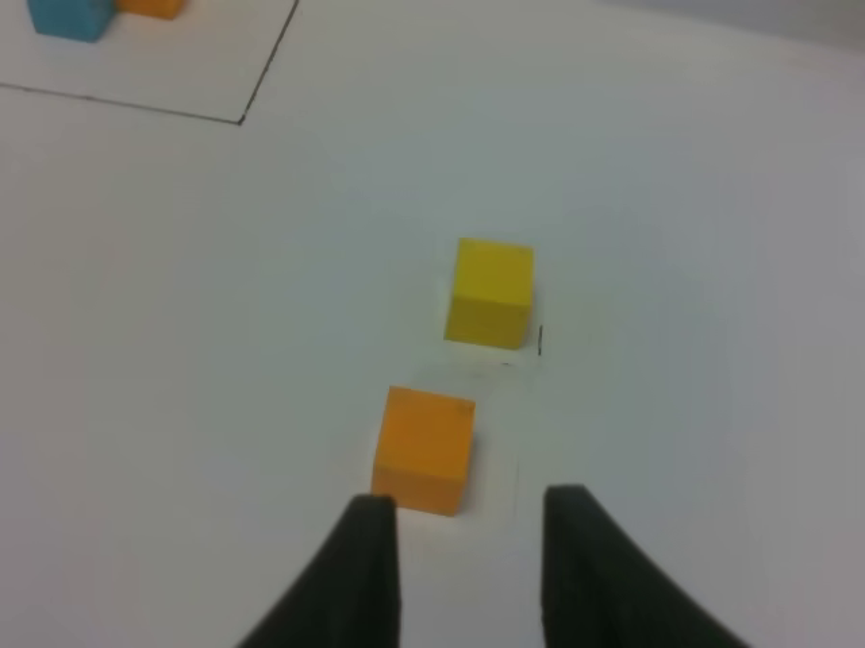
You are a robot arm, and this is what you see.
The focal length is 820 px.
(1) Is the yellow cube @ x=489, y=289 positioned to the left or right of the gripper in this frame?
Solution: Right for the yellow cube @ x=489, y=289.
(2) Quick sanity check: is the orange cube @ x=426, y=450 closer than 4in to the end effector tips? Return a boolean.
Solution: false
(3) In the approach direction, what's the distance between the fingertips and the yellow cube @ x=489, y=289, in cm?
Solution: Approximately 28.6cm.
